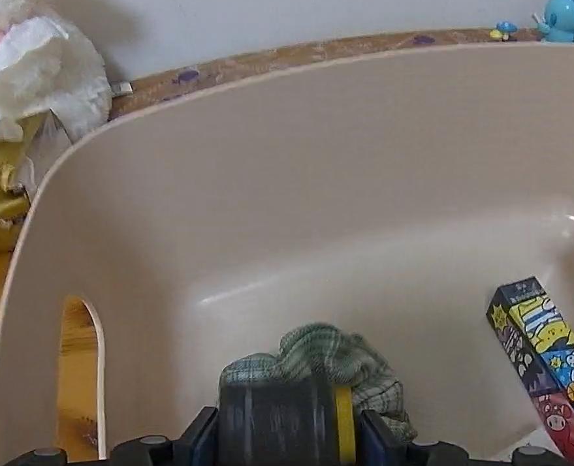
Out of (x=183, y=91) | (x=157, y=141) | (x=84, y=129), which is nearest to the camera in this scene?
(x=157, y=141)

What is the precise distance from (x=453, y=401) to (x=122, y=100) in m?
0.421

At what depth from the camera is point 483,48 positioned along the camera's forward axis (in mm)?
208

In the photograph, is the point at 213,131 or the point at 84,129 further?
the point at 84,129

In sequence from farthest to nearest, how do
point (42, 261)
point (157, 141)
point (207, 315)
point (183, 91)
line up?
point (183, 91)
point (207, 315)
point (157, 141)
point (42, 261)

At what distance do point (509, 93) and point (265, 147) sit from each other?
0.126 metres

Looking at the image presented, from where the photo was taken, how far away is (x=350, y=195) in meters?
0.250

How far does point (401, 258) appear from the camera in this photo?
0.269 meters

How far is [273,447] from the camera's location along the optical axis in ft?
0.398

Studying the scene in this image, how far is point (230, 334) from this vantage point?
0.255m

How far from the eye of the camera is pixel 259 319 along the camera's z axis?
258mm

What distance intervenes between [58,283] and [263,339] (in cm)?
11.7

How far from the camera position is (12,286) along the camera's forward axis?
0.453ft

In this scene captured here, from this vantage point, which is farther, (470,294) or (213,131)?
(470,294)

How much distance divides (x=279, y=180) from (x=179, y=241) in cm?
6.0

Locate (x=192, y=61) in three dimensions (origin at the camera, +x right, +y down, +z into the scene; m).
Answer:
(-0.102, -0.188, 0.503)

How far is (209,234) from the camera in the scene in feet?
0.814

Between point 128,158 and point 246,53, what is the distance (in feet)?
1.115

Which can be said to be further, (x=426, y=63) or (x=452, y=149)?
(x=452, y=149)

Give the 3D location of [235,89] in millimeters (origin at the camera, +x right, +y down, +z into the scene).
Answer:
(-22, -62, 202)

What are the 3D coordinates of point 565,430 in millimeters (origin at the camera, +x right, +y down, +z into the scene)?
(123, 83, 176)

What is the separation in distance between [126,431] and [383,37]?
46.5 centimetres

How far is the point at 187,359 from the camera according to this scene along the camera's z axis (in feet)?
0.808
